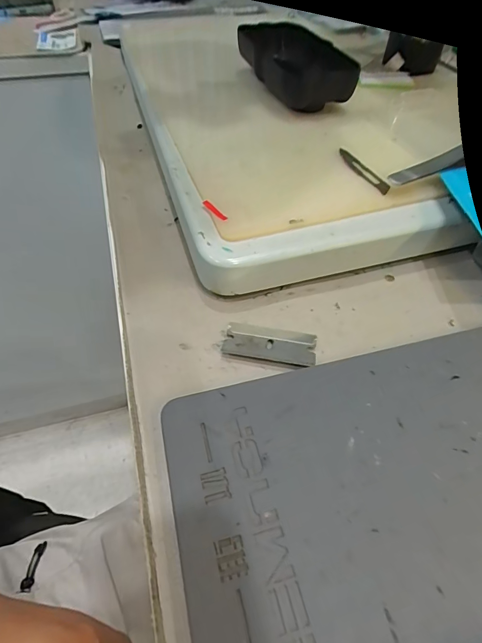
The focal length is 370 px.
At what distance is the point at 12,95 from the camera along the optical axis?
0.383 meters

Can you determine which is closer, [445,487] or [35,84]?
[445,487]

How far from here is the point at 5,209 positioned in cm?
54.8

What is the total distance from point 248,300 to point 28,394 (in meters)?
0.830

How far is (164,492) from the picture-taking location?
0.121 metres

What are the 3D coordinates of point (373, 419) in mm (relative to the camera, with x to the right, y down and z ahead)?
(48, 36, 136)

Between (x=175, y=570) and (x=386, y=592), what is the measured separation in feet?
0.198

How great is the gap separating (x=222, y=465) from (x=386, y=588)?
58mm

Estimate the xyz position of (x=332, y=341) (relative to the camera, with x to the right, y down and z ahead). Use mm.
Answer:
(40, 9, 163)

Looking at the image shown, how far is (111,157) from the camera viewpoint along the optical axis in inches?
10.39

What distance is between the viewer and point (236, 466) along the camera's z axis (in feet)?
0.409

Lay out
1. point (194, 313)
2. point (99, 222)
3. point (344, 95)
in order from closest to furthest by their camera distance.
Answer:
point (194, 313)
point (344, 95)
point (99, 222)

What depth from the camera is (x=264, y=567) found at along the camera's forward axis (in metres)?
0.107

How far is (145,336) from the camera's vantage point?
16.0cm

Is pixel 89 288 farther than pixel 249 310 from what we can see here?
Yes

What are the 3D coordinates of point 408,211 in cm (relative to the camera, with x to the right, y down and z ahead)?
(8.3, -5.5, 18.5)

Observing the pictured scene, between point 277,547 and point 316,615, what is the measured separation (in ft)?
0.060

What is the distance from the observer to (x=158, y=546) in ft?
0.369

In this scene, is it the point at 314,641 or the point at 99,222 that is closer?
the point at 314,641

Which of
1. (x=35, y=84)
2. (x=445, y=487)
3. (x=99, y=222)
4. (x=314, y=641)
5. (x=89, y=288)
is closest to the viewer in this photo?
(x=314, y=641)

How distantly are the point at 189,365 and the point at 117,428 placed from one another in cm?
90.5

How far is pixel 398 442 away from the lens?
0.131m

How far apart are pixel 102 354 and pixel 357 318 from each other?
0.756 metres
